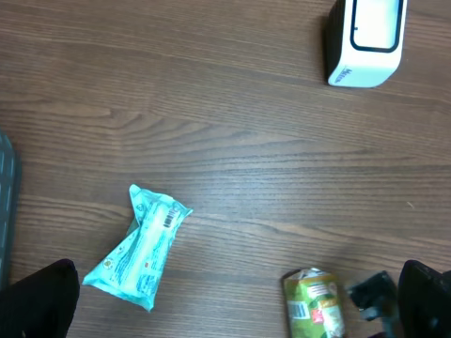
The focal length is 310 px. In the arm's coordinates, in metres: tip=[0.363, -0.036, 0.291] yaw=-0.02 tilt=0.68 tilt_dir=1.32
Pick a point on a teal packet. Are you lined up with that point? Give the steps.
Teal packet: at (126, 275)
Spot straight below the gripper: (187, 243)
Offset right in the picture ≈ -0.067 m
Offset up in the picture ≈ -0.034 m
Picture right, in the arm's axes = (cos(yaw), sin(yaw)) = (cos(-0.02), sin(-0.02)) = (1.000, -0.020)
Picture up, in the arm's axes = (-sin(yaw), cos(yaw)) = (0.020, 1.000)
Move = offset right × picture right + offset up × picture up = -0.067 × (1.000, -0.020) + (-0.034) × (0.020, 1.000) = (-0.068, -0.033) m
Target = tip + move = (0.363, -0.036) + (-0.068, -0.033) = (0.295, -0.069) m
Length of the move = √((-0.068)² + (-0.033)²) = 0.076 m
Lined up (within 0.02 m)? 0.076 ≥ 0.02, so no
